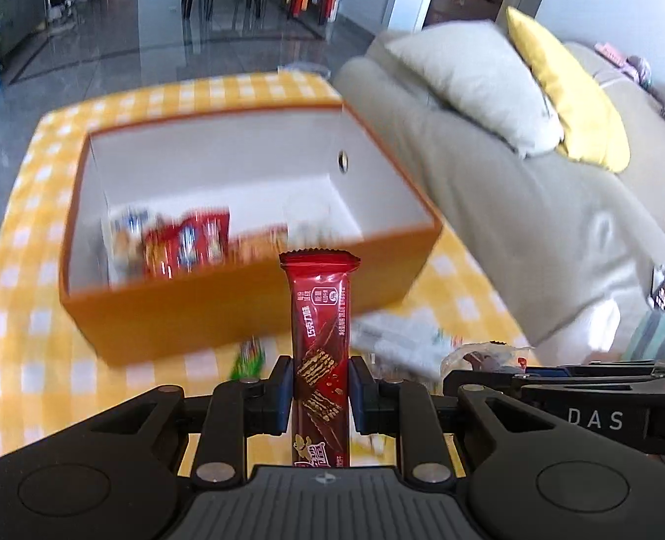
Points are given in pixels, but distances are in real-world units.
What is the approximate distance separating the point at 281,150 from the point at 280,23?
8.245ft

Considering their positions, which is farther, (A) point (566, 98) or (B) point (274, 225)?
(A) point (566, 98)

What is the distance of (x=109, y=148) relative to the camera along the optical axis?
0.32m

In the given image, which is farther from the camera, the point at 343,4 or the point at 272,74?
the point at 343,4

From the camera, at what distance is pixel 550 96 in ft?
2.27

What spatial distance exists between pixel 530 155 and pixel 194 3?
308.4 cm

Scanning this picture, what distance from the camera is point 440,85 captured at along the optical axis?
698mm

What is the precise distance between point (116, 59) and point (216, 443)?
229.8 centimetres

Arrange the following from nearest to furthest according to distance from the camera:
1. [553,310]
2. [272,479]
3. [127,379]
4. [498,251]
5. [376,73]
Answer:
1. [272,479]
2. [127,379]
3. [553,310]
4. [498,251]
5. [376,73]

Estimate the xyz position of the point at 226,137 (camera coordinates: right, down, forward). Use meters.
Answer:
(-0.117, -0.147, 0.378)

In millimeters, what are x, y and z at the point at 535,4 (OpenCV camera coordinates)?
(1498, -1966, 1867)

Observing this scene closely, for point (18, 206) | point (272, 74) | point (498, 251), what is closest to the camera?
point (18, 206)

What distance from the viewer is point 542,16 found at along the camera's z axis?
1108 millimetres

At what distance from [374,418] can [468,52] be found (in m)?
0.84

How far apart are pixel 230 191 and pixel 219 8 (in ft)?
9.85

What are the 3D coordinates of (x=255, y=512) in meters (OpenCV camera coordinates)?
(-0.012, 0.039, 0.049)

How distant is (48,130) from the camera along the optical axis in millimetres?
461

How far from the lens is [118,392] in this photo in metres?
0.26

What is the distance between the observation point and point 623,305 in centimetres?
48.1

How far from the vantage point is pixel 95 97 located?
4.253ft

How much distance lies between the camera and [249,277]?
243mm

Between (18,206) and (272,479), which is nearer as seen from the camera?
(272,479)

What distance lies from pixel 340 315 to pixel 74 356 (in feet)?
0.91
